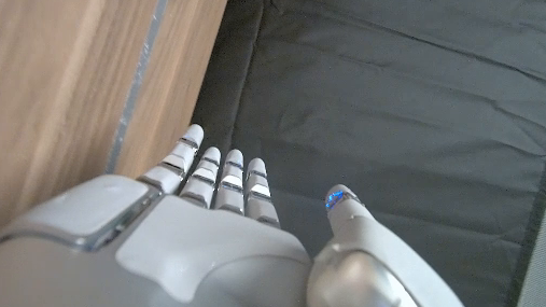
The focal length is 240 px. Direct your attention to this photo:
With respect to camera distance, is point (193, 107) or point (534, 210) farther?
point (534, 210)

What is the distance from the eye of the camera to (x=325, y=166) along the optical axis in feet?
1.715

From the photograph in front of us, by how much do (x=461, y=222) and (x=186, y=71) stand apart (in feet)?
2.161

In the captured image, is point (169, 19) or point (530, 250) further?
point (530, 250)

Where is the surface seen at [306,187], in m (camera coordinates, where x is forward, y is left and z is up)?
(0.515, -0.069, -0.068)

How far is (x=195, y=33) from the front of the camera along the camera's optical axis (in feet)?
1.156

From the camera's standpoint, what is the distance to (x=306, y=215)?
514 mm

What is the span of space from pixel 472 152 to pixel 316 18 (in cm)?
45.3

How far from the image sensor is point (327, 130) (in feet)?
1.720

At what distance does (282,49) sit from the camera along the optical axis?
20.43 inches

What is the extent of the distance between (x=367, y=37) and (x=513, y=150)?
42.3 centimetres

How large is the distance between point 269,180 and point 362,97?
10.34 inches

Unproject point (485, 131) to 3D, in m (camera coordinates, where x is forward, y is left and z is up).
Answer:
(0.587, -0.484, 0.046)

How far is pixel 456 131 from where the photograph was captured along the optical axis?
575 mm

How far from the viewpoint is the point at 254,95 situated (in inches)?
19.92

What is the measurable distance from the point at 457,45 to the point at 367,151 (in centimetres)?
30.8

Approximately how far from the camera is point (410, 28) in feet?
1.830

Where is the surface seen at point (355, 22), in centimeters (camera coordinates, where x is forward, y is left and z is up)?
(54.1, -18.0, 26.7)

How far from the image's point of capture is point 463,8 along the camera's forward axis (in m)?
0.577

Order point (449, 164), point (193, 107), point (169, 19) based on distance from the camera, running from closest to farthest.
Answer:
point (169, 19) → point (193, 107) → point (449, 164)

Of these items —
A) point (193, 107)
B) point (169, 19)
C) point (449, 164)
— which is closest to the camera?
point (169, 19)

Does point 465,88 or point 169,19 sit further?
point 465,88

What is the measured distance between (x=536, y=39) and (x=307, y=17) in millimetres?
543
